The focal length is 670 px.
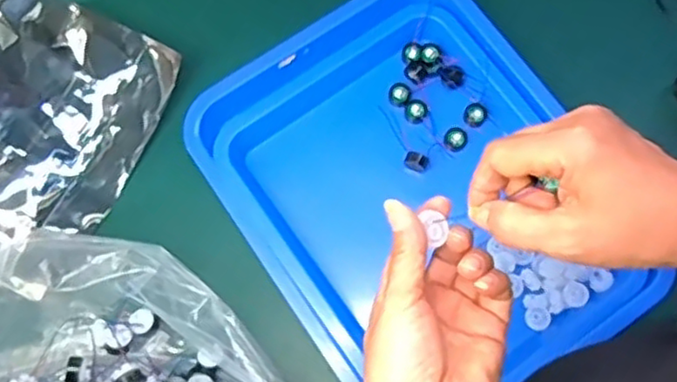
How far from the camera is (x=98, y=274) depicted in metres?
0.56

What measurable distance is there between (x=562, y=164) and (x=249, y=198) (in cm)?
33.3

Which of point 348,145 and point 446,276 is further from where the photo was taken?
point 348,145

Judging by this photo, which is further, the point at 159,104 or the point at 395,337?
the point at 159,104

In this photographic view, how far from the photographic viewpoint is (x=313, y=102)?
63.9 centimetres

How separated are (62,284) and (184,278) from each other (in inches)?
3.64

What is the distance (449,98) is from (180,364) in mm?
339

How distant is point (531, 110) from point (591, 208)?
309 mm

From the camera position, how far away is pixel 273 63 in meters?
0.64

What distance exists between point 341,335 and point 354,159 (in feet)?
0.55

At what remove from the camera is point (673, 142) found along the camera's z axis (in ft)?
2.12

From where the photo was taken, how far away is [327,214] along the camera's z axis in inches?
24.31

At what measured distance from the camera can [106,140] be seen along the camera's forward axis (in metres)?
0.64

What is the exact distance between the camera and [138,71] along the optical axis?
0.64 meters

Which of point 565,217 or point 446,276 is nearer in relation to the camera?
point 565,217

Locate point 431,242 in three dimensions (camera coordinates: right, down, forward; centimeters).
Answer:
(5.1, 2.8, 36.5)

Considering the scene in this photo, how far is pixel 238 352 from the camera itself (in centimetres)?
54.3

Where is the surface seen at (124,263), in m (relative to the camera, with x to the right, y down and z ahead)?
(-0.178, 0.060, 0.570)

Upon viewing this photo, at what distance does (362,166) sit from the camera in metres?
0.63

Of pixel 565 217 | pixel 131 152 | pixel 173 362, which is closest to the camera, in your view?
pixel 565 217

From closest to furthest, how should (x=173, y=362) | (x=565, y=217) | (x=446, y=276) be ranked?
(x=565, y=217) → (x=446, y=276) → (x=173, y=362)

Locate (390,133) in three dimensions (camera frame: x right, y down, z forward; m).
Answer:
(0.050, -0.054, 0.633)

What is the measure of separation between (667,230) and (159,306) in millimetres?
410
